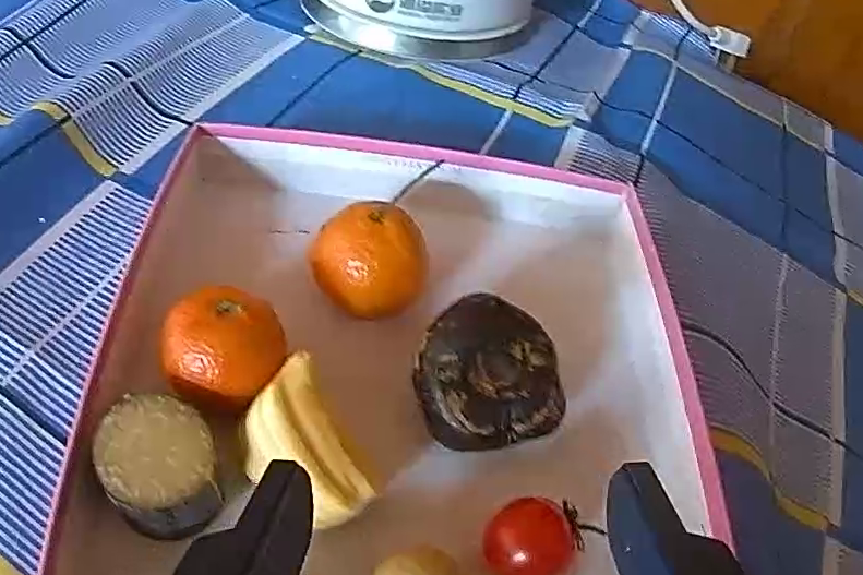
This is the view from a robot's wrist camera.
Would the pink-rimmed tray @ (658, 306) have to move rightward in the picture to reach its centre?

no

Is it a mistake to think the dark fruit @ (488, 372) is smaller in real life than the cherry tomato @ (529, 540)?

yes

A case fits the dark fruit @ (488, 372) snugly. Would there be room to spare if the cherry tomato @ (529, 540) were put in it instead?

yes

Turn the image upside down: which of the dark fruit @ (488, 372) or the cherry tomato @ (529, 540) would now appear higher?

the cherry tomato

